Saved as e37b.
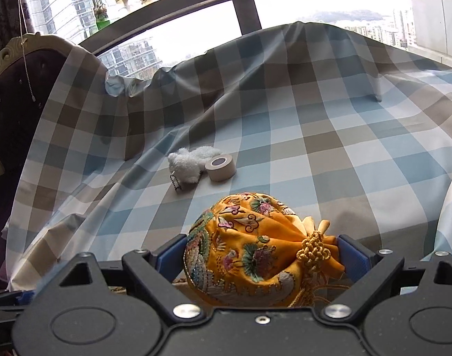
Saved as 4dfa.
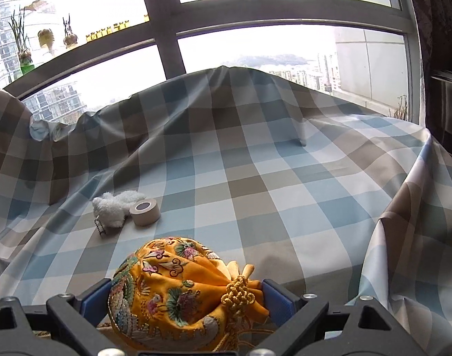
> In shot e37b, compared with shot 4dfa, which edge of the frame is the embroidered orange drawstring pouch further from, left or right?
left
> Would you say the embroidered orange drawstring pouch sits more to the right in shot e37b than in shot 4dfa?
yes
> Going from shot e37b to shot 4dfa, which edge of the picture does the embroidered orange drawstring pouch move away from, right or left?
right
